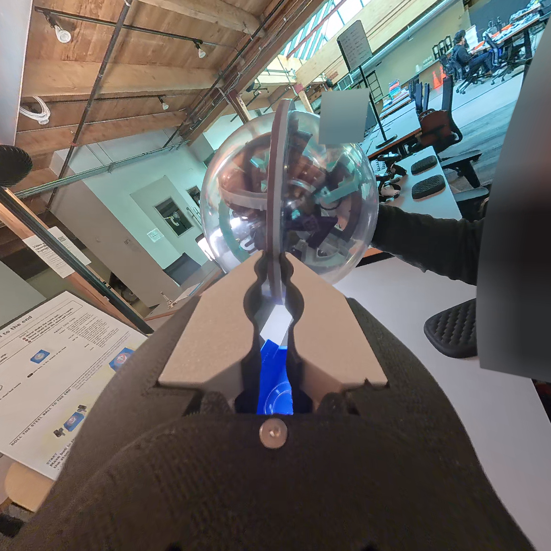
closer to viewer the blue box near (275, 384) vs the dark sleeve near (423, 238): The dark sleeve
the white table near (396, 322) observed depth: 2.1 feet
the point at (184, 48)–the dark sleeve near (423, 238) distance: 17.0 feet
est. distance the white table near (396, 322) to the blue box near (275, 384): 1.3 feet
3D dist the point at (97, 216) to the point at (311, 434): 19.8 feet
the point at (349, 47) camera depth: 7.8 feet
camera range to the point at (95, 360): 1.7 feet
